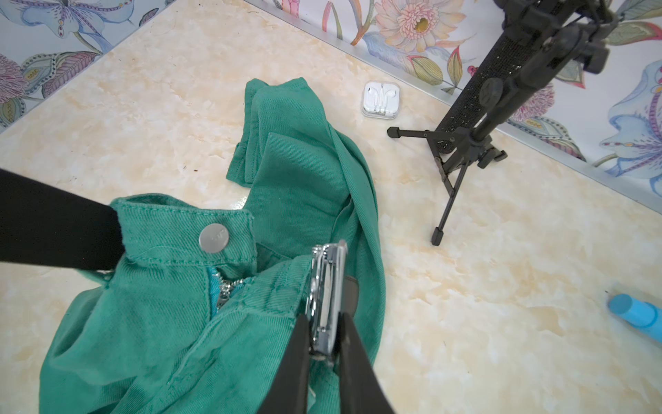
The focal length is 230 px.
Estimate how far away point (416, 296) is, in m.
0.29
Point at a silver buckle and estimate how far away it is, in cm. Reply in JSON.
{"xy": [329, 294], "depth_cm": 8.9}
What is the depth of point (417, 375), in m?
0.26
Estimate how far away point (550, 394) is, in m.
0.25
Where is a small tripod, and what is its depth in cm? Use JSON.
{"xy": [545, 45], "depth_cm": 16.8}
